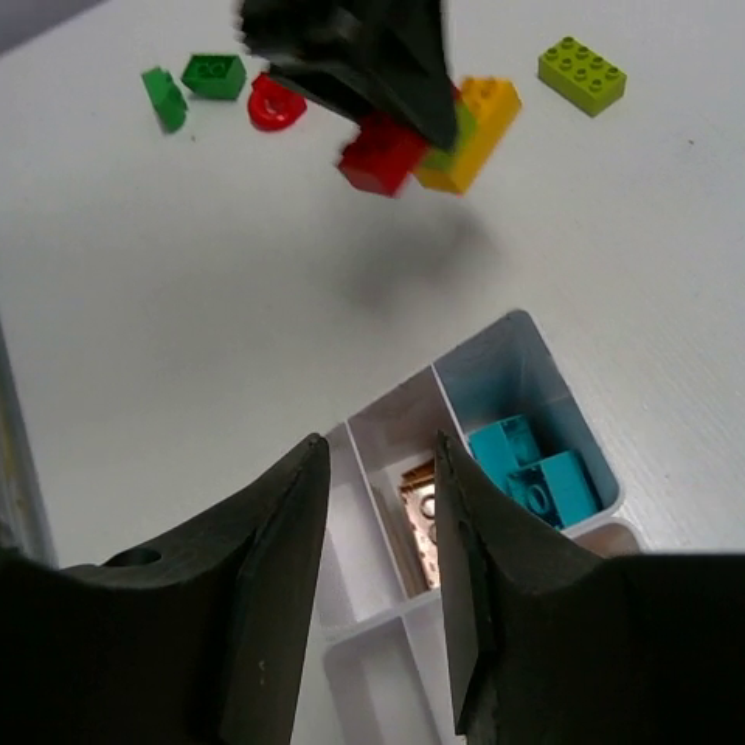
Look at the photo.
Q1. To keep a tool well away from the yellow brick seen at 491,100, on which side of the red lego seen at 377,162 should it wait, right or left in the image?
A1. left

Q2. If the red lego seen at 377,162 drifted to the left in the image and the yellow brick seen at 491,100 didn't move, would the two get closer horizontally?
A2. no

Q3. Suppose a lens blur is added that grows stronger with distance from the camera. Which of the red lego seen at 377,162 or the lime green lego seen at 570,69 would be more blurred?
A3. the lime green lego

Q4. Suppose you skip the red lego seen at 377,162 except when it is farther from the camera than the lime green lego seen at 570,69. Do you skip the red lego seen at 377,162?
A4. yes

